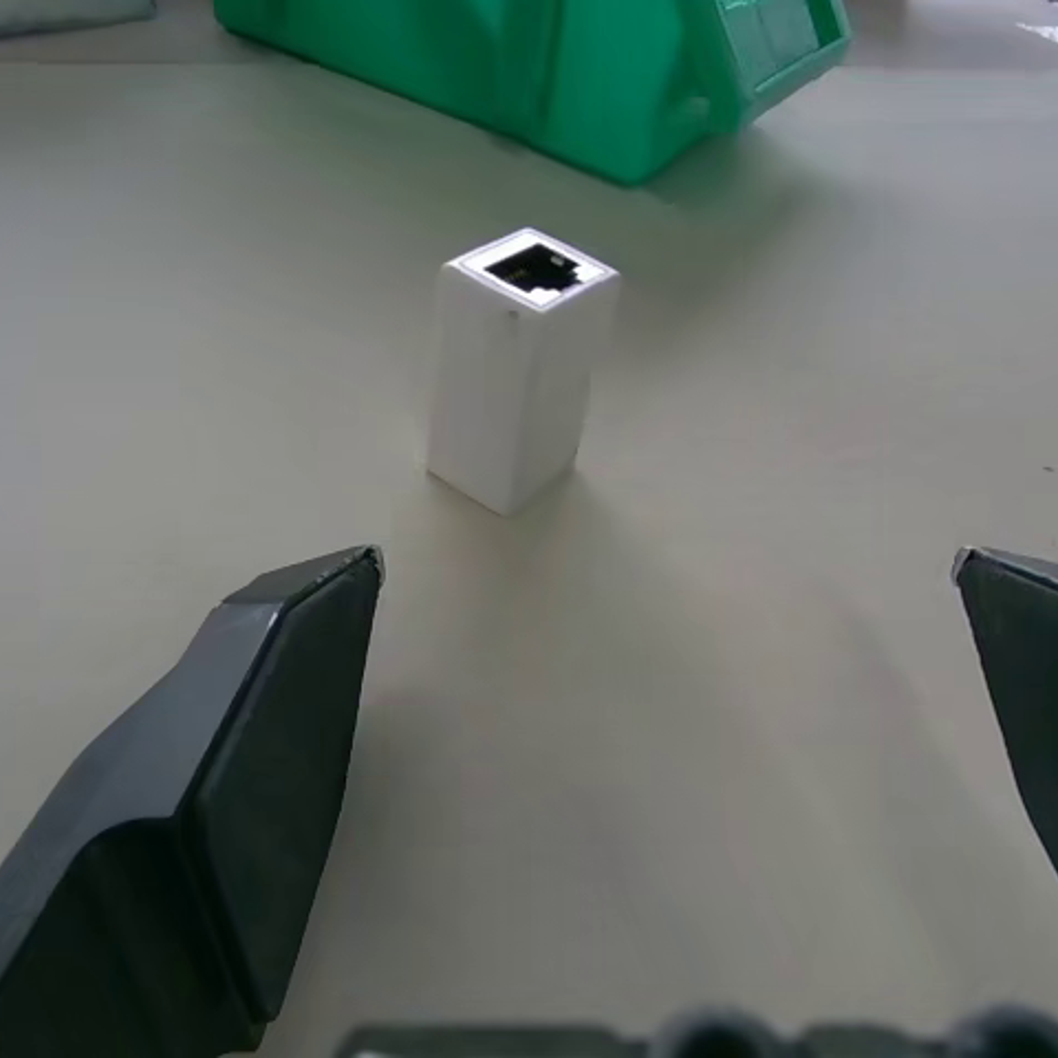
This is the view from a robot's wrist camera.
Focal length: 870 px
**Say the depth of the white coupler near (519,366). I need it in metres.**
0.115 m

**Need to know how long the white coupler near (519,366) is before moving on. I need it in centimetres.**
4.1 cm

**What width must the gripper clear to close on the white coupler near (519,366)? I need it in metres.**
0.025 m

